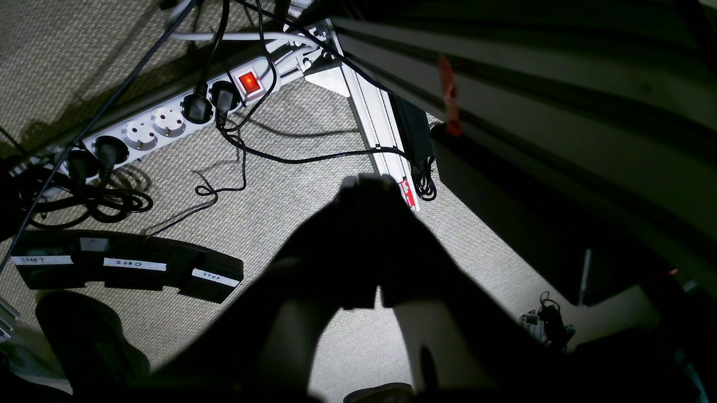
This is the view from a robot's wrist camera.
Q1. Answer this for the image: the floor carpet seen at x=291, y=190 closer to the camera than the white power strip seen at x=168, y=120?
A1. no

Q2. Which is the more distant of the point at x=185, y=163 and the glowing red switch seen at x=250, y=83?
A2. The farther one is the point at x=185, y=163.

Q3. what is distance between the point at x=185, y=163 and the white power strip seen at x=168, y=120
A3. About 14.3 cm.

Q4. Report the depth value at the point at x=557, y=167.
A4. Maybe 13.2 cm.

